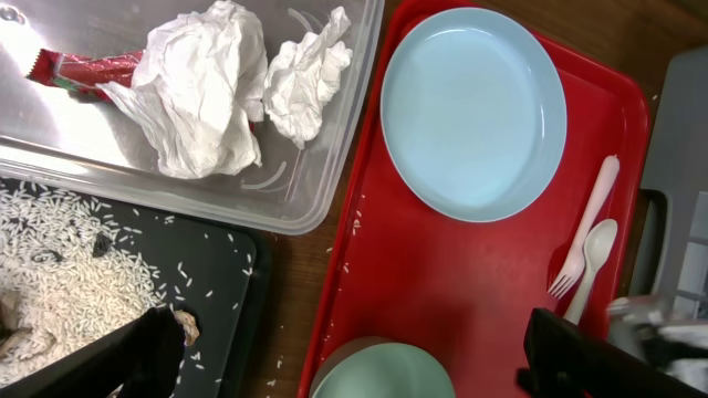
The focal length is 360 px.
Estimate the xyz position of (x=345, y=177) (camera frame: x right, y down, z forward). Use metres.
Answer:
(-0.007, -0.019, 0.295)

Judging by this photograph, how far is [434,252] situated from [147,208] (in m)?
0.233

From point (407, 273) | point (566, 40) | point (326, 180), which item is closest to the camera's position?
point (326, 180)

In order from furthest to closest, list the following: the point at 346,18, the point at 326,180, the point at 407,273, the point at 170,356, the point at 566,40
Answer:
the point at 566,40
the point at 407,273
the point at 346,18
the point at 326,180
the point at 170,356

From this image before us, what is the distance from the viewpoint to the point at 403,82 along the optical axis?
30.8cm

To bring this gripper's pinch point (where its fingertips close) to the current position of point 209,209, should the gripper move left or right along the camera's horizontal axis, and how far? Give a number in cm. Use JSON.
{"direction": "left", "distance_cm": 7.1}

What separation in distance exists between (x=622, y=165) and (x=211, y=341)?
0.429 meters

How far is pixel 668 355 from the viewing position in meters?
0.191

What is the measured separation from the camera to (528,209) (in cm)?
34.7

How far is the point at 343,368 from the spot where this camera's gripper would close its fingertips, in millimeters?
177

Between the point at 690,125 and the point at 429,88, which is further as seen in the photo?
the point at 690,125

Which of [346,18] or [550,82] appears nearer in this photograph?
[346,18]

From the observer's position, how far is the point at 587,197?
36.7 cm

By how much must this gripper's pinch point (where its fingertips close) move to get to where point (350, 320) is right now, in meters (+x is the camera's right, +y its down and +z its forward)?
(-0.003, 0.066, 0.204)

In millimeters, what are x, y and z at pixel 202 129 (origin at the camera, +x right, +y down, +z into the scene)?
(-99, -46, 233)

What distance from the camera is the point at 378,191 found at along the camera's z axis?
1.002ft

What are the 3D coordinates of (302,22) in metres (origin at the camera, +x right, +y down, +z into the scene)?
(-0.041, -0.141, 0.283)

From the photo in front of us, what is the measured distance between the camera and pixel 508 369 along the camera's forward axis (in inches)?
13.52

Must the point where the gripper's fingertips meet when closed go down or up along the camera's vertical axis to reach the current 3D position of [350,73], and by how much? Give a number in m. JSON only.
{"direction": "up", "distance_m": 0.106}

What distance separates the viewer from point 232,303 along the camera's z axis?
0.900ft

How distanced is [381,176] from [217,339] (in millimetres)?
182

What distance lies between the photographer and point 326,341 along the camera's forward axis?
0.294 metres

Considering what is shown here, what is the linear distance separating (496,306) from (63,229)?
356 mm

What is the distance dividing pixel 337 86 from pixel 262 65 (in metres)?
0.076

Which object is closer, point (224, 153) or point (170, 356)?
point (170, 356)

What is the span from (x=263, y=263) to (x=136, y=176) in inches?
4.35

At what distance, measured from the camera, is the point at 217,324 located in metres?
0.271
